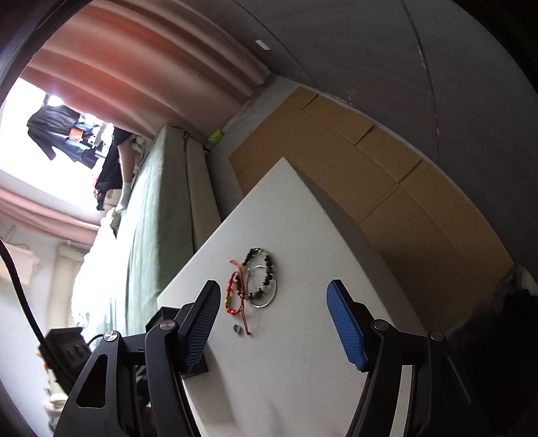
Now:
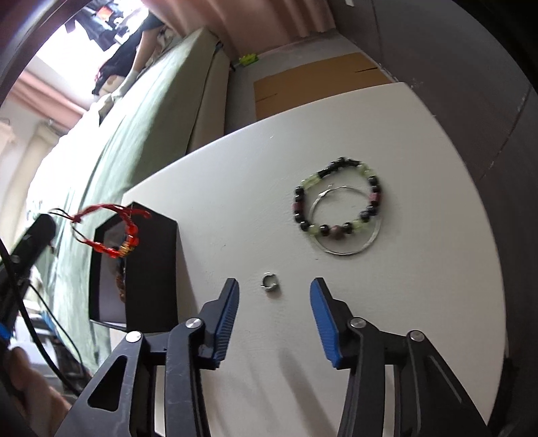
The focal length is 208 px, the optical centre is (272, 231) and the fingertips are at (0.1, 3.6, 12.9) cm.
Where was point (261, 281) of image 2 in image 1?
[233, 330]
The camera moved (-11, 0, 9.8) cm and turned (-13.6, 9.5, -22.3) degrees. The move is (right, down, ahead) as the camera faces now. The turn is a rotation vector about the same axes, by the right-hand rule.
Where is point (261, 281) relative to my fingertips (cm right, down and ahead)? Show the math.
In image 1: (233, 330)
Lens distortion: too large to triangulate
Depth ≈ 14.6 cm
Right of the camera = (x − centre x) × depth / focal length = (261 − 272) × 14.6 / 208 = -0.8 cm
Down from the camera = (y − centre y) × depth / focal length = (281 − 231) × 14.6 / 208 = 3.5 cm
Offset = (right, down, depth) − fingertips = (-0.8, 3.5, 14.6) − (0.1, 3.6, 12.9) = (-0.9, -0.1, 1.7) cm
Between the fingers? no
